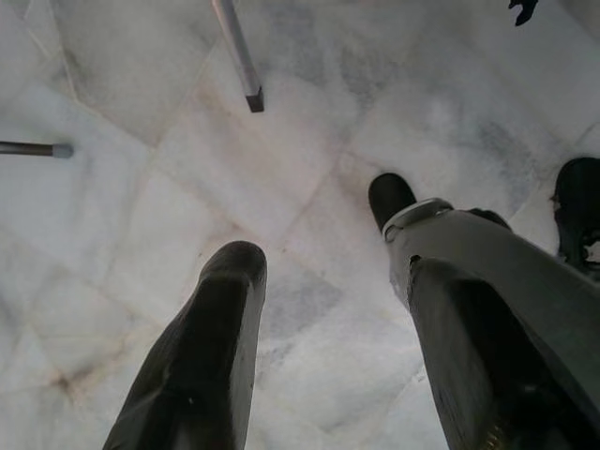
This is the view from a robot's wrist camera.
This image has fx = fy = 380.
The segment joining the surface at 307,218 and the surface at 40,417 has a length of 70.6 cm.
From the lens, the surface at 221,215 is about 65.7 cm away.
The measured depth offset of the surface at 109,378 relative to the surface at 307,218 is 10.6 cm.
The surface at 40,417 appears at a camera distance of 78.7 cm.
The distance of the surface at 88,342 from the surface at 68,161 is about 35.0 cm.
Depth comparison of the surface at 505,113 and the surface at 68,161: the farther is the surface at 68,161.
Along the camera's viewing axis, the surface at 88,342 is 74.0 cm out.
